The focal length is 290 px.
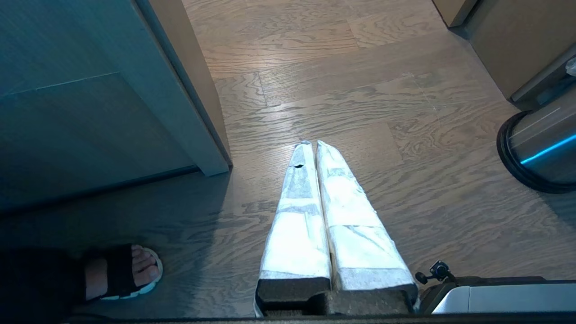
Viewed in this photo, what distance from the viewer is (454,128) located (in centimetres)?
80.3

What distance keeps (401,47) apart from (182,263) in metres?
0.881

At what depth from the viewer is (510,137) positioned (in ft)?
2.454

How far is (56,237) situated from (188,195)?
33.2 centimetres

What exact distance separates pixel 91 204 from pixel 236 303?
44.6 cm

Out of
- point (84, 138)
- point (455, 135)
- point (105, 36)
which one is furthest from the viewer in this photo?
point (455, 135)

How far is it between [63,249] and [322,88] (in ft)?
2.615

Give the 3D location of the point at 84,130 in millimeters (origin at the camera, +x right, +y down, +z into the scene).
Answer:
(-339, -59, 478)

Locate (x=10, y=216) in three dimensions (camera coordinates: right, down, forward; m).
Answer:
(-0.705, 0.127, 0.730)

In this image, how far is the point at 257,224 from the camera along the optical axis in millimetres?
717

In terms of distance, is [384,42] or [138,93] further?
[384,42]

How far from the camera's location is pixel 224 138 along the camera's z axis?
70.0 cm

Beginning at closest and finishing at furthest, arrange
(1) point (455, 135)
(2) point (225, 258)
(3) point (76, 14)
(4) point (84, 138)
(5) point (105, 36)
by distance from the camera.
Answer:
1. (3) point (76, 14)
2. (5) point (105, 36)
3. (4) point (84, 138)
4. (2) point (225, 258)
5. (1) point (455, 135)

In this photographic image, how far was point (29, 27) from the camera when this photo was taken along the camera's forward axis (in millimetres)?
296

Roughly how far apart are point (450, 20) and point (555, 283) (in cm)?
80.7

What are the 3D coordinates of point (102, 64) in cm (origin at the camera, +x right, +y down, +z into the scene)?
(-23.0, -12.6, 35.7)

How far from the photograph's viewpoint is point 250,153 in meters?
0.790

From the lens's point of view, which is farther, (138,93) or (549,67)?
(549,67)

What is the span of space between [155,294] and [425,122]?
0.818m

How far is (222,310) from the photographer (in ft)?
2.119

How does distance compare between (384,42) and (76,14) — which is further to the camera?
(384,42)

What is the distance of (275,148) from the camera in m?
0.794

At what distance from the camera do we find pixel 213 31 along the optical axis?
0.957 m
